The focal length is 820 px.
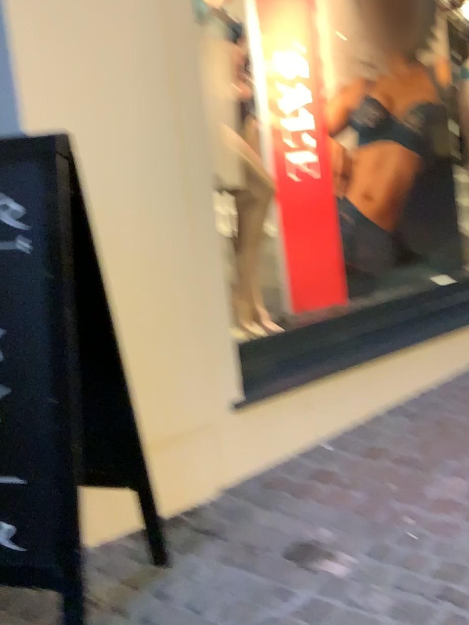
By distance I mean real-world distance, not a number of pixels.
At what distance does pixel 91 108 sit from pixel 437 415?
1.74 m

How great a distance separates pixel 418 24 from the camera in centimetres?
442

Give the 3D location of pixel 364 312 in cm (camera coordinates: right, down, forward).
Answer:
(54, 0, 345)

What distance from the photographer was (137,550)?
7.95 feet

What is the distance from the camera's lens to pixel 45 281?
1.76m

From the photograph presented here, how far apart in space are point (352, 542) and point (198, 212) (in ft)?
3.57

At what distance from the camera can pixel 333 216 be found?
414 cm

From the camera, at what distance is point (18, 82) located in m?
2.21

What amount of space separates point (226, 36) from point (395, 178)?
134cm

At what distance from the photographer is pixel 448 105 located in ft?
15.3

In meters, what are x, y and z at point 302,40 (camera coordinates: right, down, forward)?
(0.34, -1.33, 3.94)

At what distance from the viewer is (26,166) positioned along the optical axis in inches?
68.9

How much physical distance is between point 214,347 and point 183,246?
1.19ft

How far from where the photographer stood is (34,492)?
180cm

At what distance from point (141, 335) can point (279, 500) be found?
683mm

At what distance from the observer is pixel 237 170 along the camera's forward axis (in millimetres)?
3413

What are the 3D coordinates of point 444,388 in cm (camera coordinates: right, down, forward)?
(85, 31, 343)

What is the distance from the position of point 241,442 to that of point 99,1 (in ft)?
4.96
